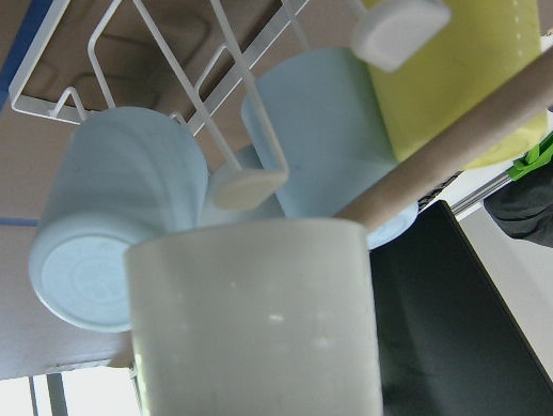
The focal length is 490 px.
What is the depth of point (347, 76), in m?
0.227
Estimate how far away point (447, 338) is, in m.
0.583
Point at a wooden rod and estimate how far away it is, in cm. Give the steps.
Pixel: (534, 89)
Edge pixels: (447, 128), (471, 159)
Apparent size = sqrt((471 - 447)**2 + (159 - 128)**2) = 39 px
Physical size ~ 1.2 cm
Distance from the camera = focal length * physical size / apparent size = 490 * 1.2 / 39 = 15.1 cm
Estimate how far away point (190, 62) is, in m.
0.323
